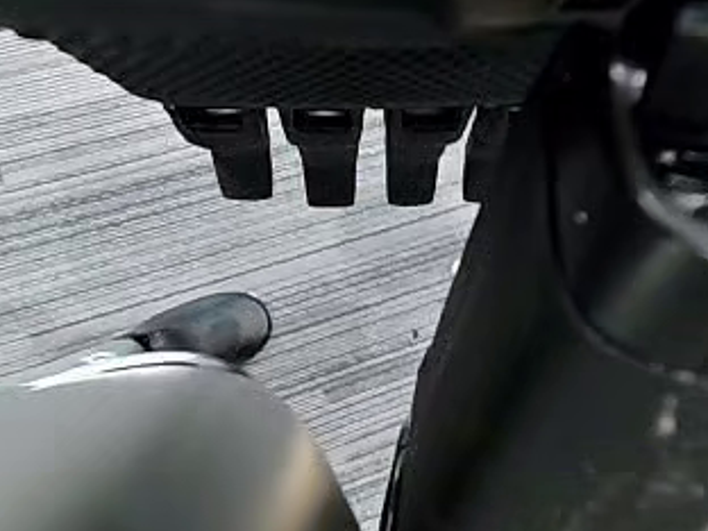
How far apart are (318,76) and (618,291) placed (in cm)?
4.4

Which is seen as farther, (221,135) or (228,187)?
(228,187)

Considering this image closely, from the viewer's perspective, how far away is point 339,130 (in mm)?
147

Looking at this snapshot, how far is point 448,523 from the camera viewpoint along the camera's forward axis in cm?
7.3

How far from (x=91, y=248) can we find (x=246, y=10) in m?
0.596

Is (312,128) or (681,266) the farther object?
(312,128)

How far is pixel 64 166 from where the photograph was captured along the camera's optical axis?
61.6 cm

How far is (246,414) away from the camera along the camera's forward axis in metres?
0.112

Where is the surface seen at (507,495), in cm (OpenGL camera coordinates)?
(1.5, -2.3, -6.6)

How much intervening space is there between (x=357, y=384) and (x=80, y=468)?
0.555 meters

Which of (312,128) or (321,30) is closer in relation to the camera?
(321,30)

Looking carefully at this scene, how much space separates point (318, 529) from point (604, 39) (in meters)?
0.074

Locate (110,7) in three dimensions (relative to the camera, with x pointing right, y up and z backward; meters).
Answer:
(-0.020, 0.022, -0.061)

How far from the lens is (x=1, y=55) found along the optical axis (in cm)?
61.5

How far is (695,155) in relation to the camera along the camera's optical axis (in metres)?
0.052

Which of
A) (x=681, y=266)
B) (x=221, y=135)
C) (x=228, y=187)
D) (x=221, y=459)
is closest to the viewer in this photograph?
(x=681, y=266)

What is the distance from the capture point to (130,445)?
0.103 m

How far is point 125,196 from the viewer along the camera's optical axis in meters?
0.623

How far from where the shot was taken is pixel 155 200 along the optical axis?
627 millimetres

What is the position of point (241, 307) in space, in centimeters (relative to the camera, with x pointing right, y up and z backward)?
(-9.8, -3.8, -60.8)

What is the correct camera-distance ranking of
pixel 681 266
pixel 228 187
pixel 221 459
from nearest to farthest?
pixel 681 266 → pixel 221 459 → pixel 228 187
